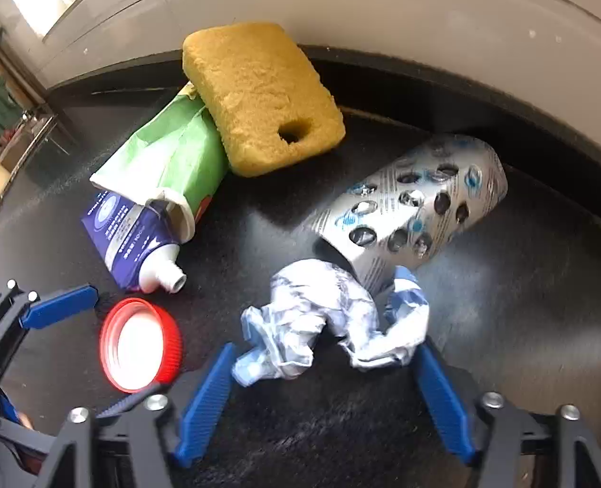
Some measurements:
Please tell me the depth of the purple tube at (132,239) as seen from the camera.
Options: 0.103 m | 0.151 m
0.151 m
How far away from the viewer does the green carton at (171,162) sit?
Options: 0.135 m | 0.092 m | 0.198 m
0.135 m
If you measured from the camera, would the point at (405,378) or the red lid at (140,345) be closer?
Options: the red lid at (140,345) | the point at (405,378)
the point at (405,378)
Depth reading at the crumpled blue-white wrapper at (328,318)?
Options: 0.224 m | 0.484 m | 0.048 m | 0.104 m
0.104 m
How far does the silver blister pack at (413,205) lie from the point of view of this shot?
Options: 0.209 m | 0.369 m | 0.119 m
0.119 m
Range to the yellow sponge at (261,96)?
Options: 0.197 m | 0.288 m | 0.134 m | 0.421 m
0.134 m
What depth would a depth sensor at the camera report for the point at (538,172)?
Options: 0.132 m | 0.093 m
0.132 m
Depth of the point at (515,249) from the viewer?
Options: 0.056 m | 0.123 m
0.123 m
